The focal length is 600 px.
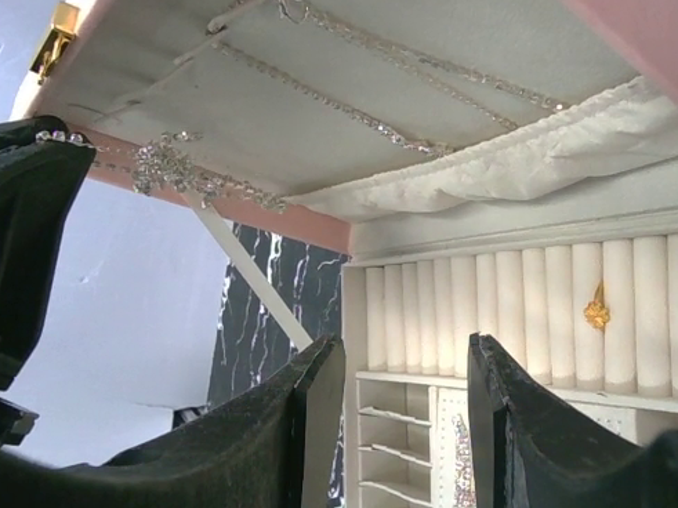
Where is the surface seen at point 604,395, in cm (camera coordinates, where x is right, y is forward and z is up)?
(10.1, 21.3, -5.4)

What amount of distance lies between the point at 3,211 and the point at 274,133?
88 mm

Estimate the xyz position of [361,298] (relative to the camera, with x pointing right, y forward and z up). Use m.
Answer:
(0.014, 0.343, -0.026)

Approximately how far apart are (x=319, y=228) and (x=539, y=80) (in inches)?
7.14

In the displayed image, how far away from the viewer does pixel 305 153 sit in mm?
241

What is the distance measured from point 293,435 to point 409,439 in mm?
229

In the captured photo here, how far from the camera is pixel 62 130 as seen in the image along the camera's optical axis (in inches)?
8.75

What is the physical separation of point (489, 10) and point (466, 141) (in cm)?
7.3

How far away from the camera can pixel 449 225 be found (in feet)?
0.94

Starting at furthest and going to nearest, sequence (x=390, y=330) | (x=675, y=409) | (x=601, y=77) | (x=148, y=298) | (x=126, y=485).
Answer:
(x=148, y=298)
(x=390, y=330)
(x=675, y=409)
(x=601, y=77)
(x=126, y=485)

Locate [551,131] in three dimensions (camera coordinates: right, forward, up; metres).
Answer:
(0.066, 0.180, 0.038)

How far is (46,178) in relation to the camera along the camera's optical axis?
0.681 feet

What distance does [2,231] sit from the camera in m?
0.20

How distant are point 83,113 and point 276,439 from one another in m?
0.17

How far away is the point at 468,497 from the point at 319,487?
17.3 centimetres

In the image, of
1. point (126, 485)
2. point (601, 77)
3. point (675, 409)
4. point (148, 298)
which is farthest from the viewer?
point (148, 298)

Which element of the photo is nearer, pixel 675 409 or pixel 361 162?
pixel 675 409

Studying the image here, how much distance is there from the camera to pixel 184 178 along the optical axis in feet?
0.91

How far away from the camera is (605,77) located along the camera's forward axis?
15.4 cm

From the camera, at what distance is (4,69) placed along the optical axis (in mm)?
587

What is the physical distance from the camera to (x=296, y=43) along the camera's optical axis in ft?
0.55

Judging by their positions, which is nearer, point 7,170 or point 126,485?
point 126,485

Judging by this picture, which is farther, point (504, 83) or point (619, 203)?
point (619, 203)
